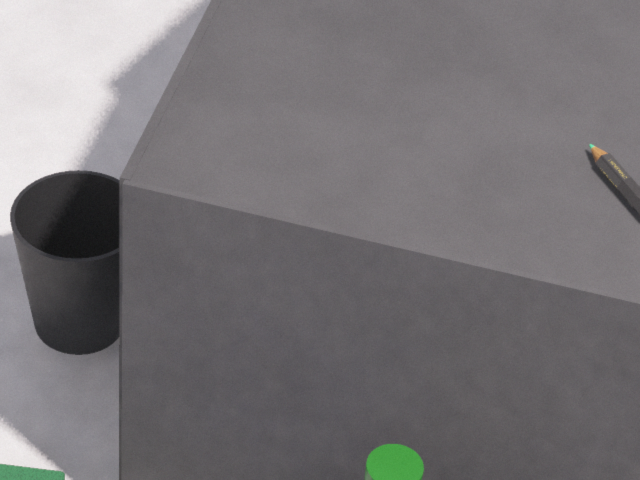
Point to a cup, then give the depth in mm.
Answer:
[71, 285], 1265 mm

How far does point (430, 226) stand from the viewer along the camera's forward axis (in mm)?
1024

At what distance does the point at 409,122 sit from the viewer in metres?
1.083

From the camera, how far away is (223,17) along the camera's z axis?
1.140m

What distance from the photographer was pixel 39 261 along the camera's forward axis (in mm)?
1255

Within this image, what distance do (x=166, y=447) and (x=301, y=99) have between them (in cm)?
22.7

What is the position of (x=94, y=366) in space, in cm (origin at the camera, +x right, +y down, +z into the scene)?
(-15.0, 8.4, 131.8)

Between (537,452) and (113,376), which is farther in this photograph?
(113,376)

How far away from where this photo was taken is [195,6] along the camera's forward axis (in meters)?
1.611

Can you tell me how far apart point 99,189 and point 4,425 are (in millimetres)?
167

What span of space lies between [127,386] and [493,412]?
21.5 cm

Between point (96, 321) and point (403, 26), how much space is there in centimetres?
30.5

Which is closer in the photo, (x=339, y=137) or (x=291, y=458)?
(x=339, y=137)

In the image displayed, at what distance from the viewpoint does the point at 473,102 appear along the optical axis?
43.30 inches

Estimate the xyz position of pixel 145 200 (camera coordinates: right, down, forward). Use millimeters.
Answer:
(-91, -21, 1035)

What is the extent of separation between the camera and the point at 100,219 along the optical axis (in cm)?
132.6

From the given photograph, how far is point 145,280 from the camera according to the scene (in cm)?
107.5

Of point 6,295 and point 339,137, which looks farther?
point 6,295
